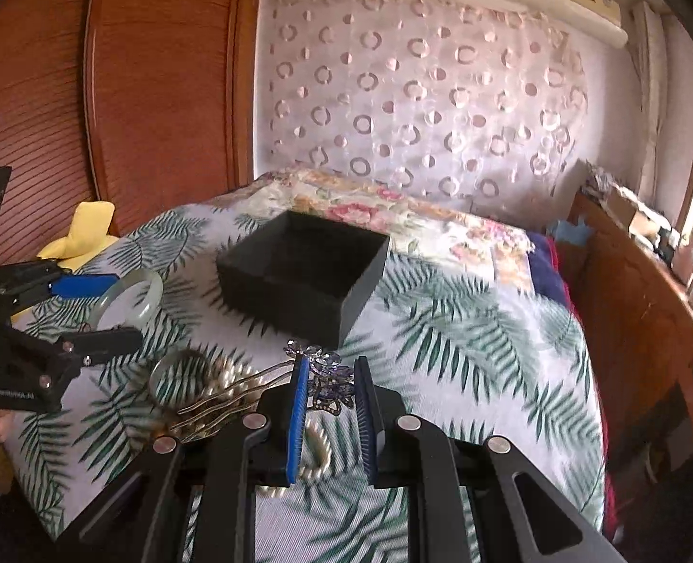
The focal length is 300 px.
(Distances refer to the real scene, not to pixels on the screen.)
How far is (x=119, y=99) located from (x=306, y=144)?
159.8cm

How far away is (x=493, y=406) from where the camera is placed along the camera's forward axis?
211 mm

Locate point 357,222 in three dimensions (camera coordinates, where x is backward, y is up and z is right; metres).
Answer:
(-1.115, 0.225, 0.042)

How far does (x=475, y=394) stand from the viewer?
0.726 feet

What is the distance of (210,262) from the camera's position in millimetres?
340

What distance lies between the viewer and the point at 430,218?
123.4 centimetres

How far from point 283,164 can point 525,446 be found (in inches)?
93.79

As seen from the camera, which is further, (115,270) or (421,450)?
(115,270)

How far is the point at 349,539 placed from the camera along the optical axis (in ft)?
0.42

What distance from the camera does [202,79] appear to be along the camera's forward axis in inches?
35.05

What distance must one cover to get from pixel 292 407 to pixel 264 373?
14.9cm

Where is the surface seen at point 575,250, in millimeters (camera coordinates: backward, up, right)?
(-1341, 192, 1343)

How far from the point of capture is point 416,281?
13.41 inches

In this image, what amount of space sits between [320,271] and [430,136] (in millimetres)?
1828

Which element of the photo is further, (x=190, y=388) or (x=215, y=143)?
(x=215, y=143)

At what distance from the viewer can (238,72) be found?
3.445 feet

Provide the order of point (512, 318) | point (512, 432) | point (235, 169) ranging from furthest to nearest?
point (235, 169), point (512, 318), point (512, 432)
